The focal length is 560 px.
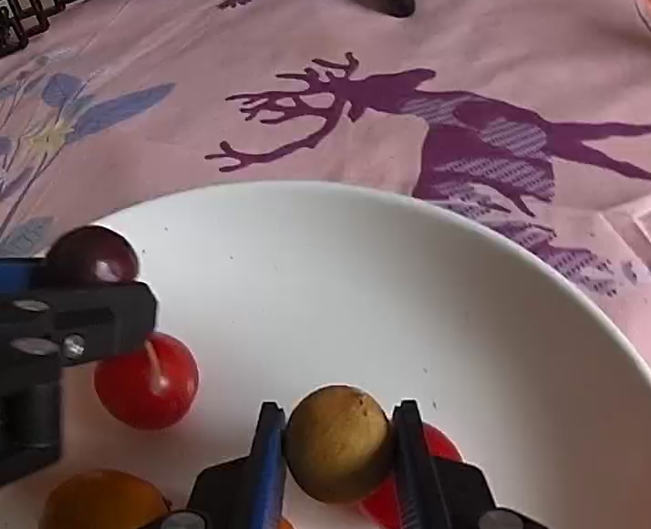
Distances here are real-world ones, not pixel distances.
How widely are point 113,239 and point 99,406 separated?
66 mm

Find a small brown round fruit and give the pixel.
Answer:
[337,442]

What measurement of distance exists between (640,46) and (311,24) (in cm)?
20.4

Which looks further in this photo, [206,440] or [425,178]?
[425,178]

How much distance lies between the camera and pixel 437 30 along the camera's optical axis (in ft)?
1.024

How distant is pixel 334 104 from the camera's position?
0.269 m

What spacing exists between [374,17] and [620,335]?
10.49 inches

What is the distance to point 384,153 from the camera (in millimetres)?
239

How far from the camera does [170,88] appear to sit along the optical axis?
0.305 metres

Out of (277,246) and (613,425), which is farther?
(277,246)

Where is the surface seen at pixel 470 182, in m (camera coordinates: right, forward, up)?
(0.058, 0.219, 0.033)

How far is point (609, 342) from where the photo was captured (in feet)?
0.445

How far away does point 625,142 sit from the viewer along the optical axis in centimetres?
22.5

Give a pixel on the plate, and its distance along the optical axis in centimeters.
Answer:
[351, 249], 18.2 centimeters

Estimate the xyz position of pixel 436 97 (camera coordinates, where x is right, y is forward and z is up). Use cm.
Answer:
(5.4, 26.4, 8.2)

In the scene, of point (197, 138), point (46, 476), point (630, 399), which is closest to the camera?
point (630, 399)

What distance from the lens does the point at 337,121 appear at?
25.9 centimetres

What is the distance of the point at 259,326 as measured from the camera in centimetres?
18.5

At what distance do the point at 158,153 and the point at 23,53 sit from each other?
0.246 m
